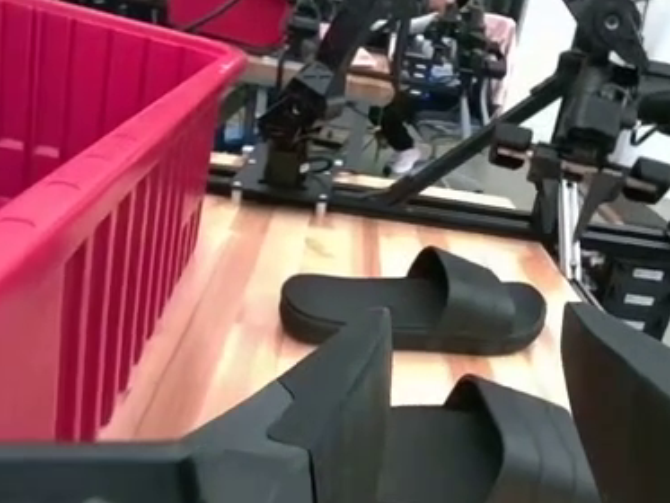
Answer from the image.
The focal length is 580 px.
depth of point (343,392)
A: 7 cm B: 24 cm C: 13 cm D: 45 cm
A
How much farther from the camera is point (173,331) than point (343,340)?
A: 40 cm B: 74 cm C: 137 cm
A
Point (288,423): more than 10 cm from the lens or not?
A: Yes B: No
B
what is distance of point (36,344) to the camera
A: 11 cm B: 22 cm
B
